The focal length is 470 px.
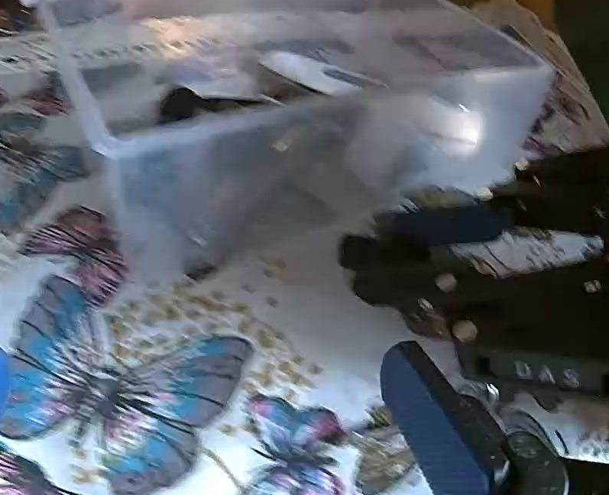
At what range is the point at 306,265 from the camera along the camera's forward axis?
0.199 m

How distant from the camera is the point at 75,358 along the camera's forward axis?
0.491 feet

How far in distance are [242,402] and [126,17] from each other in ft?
0.793

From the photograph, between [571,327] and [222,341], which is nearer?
[571,327]

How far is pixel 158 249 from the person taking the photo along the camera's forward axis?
17.3cm

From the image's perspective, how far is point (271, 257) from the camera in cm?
19.6

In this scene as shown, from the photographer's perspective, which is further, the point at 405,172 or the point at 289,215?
the point at 405,172

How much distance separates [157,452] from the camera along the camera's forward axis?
136mm

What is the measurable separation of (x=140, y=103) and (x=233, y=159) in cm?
14.4

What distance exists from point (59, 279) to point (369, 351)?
0.126 m

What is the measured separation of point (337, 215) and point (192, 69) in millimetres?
162

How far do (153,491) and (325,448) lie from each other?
5.8 centimetres

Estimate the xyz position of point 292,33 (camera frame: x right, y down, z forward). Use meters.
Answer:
(-0.004, -0.176, 0.360)

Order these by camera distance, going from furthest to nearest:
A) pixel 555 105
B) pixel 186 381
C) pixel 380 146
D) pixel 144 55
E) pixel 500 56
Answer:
pixel 555 105, pixel 144 55, pixel 500 56, pixel 380 146, pixel 186 381

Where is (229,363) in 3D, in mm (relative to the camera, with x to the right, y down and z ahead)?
(-26, 42, 164)

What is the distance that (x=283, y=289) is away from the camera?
189 mm

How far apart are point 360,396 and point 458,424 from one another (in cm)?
8.6

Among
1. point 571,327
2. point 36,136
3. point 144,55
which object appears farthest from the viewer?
point 144,55

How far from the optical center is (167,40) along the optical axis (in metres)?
0.308

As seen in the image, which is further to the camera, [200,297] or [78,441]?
[200,297]

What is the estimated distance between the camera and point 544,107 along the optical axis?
0.360 metres

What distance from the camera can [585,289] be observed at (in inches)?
4.91

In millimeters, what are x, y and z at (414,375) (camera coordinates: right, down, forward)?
(25, 28, 99)
